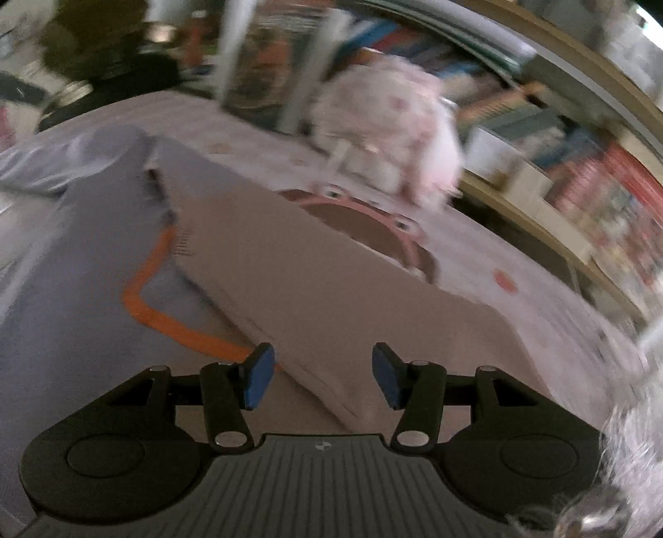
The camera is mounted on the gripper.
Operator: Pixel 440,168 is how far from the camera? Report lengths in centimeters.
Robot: approx. 34.9 cm
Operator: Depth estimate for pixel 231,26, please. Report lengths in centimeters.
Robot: approx. 40.9 cm
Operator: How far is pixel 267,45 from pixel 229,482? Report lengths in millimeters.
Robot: approx. 545 mm
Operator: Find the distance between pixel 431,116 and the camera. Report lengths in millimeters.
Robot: approx. 321 mm
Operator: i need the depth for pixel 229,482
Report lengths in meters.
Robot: approx. 0.044 m
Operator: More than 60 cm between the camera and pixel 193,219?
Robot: no
